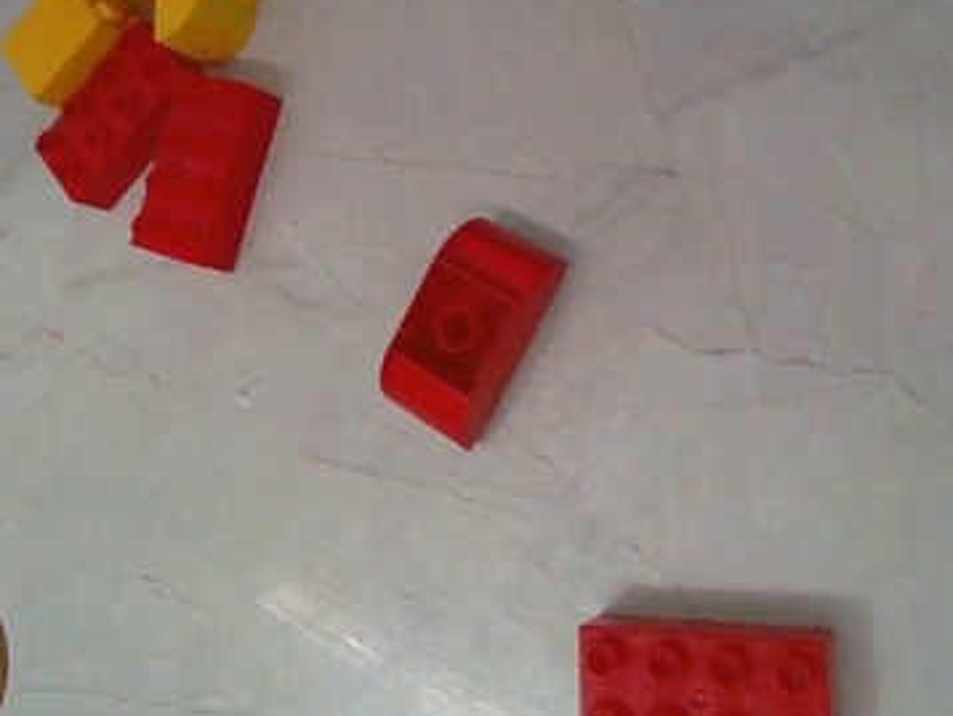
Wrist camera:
After turning the printed photo 180 degrees, which side of the sloped red brick at column 472, row 328 is the flat red brick at column 706, row 693 on, right or left?
Answer:
left
To correct an aim that landed on the flat red brick at column 706, row 693 when the sloped red brick at column 472, row 328 was the target, which way in the image should it move, left or right?
Answer:
left
